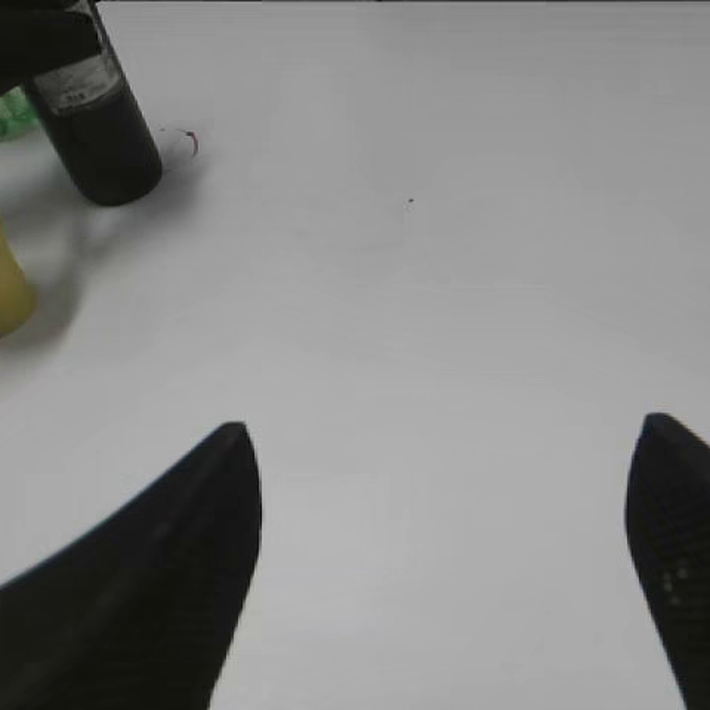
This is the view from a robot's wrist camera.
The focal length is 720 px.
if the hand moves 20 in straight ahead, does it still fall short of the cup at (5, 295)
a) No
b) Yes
a
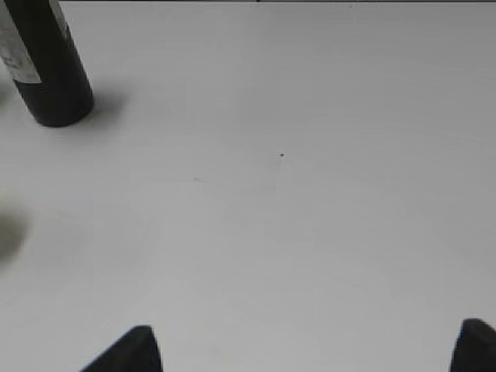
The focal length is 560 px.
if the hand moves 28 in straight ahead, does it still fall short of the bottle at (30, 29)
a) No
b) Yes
a
